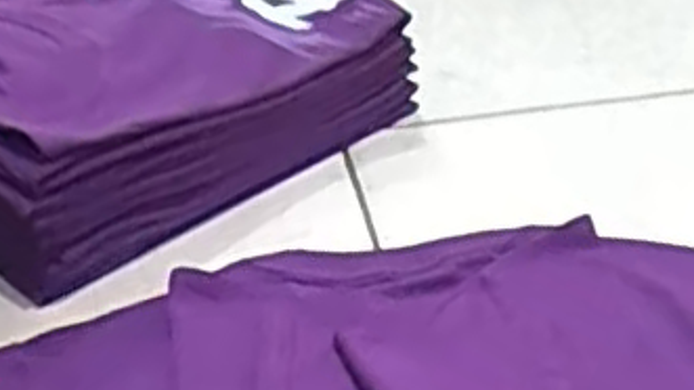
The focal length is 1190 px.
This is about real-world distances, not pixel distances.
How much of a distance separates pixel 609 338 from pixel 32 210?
0.349 meters

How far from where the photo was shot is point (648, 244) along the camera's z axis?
2.549 feet

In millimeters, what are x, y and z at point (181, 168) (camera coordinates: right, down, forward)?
(-109, -17, 815)

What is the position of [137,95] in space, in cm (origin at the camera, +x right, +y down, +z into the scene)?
(-13.5, -6.4, 80.4)

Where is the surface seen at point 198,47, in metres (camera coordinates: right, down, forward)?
(-0.102, -0.103, 0.857)

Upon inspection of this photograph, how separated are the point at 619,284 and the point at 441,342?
0.419ft

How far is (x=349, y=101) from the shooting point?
34.79 inches

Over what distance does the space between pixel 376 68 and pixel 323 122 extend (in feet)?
0.187

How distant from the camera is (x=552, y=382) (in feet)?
2.211

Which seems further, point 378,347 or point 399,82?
point 399,82

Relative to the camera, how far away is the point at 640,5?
108.9 cm

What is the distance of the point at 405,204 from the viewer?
0.839 m

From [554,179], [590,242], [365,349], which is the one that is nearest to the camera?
[365,349]

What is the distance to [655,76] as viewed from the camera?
986 millimetres

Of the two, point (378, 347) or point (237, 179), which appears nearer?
point (378, 347)

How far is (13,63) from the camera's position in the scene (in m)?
0.797

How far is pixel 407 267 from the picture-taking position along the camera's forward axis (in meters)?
0.758

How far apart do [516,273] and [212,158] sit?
0.225 metres

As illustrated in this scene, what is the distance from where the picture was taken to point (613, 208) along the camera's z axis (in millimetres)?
830

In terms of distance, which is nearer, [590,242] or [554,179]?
[590,242]

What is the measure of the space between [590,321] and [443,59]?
354mm

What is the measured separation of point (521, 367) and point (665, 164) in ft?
0.828

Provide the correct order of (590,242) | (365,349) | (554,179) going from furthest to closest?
(554,179) > (590,242) > (365,349)
